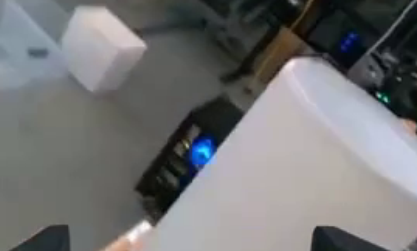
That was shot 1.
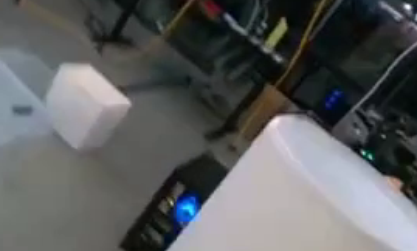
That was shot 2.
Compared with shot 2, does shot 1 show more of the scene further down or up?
down

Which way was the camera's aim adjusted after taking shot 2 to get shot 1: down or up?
down

